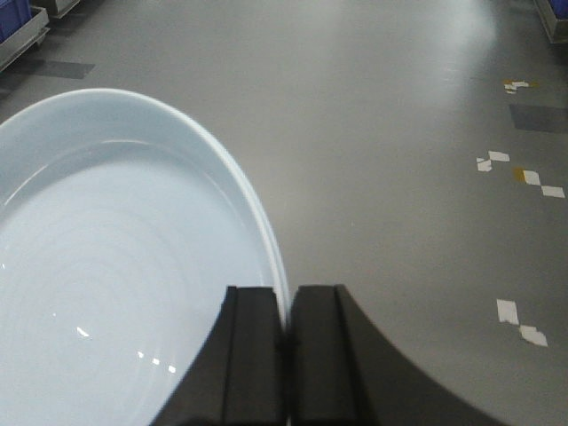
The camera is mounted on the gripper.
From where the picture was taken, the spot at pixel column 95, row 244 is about 163mm away.
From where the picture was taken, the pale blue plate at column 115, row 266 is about 159mm away.
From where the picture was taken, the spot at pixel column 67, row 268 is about 164mm away.
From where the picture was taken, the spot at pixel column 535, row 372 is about 1101mm away.
